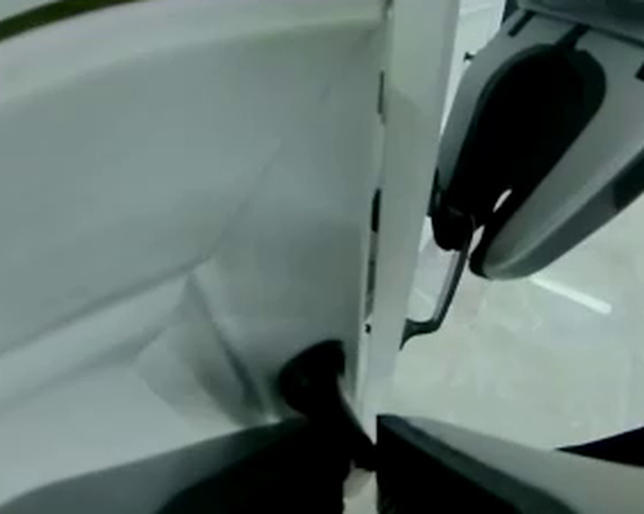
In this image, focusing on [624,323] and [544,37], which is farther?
[624,323]

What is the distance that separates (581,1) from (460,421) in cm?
66.9

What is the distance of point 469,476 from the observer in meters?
0.060

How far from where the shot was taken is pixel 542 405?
58.9 centimetres

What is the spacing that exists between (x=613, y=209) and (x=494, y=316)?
73.7 cm

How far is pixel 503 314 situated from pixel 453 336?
148 millimetres

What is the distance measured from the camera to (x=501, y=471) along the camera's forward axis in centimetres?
5.9

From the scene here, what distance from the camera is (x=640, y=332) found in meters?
0.667

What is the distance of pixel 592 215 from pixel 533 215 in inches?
0.78

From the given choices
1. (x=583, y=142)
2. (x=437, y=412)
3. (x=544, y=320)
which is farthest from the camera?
(x=544, y=320)

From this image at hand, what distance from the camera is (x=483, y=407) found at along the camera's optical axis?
23.67 inches

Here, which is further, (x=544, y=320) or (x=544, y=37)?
(x=544, y=320)

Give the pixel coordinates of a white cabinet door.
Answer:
(412, 170)

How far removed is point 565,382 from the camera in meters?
0.614

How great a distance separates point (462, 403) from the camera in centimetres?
61.3

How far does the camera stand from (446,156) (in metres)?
0.138

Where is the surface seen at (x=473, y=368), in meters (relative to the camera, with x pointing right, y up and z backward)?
(0.312, -0.237, -0.658)

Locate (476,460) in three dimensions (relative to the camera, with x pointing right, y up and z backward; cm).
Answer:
(3.3, -4.6, -6.6)
